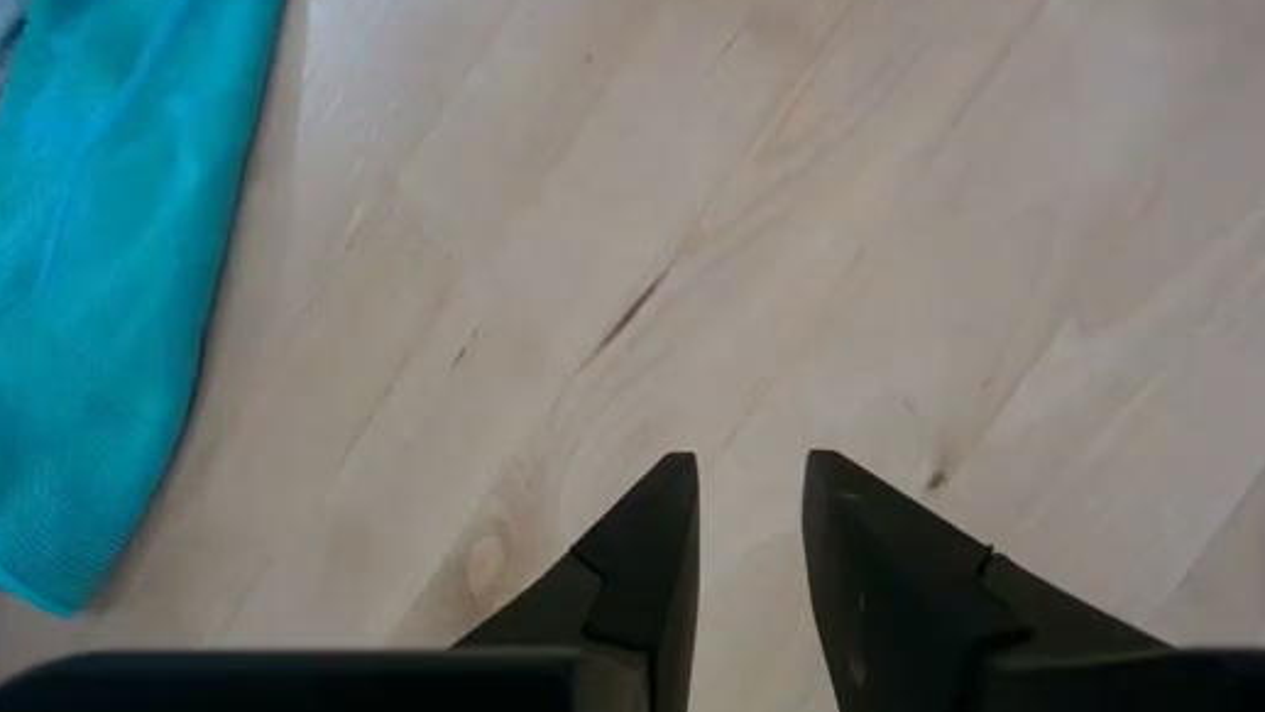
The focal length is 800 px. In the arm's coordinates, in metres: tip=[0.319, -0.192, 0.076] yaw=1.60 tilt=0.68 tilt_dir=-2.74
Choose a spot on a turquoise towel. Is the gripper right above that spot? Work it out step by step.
Turquoise towel: pixel (40, 333)
Where the gripper would land: (810, 527)
Offset right in the image ≈ -0.250 m
Offset up in the image ≈ 0.067 m
Image right, in the arm's axes = (cos(yaw), sin(yaw)) = (cos(1.60), sin(1.60)) = (-0.029, 1.000)
Image up, in the arm's axes = (-sin(yaw), cos(yaw)) = (-1.000, -0.029)
Move = offset right · image right + offset up · image up = -0.250 · (-0.029, 1.000) + 0.067 · (-1.000, -0.029) = (-0.060, -0.252) m
Goal = tip + move = (0.319, -0.192) + (-0.060, -0.252) = (0.259, -0.444) m
Distance to move = √((-0.060)² + (-0.252)²) = 0.259 m
Lined up (within 0.02 m)? 0.259 ≥ 0.02, so no
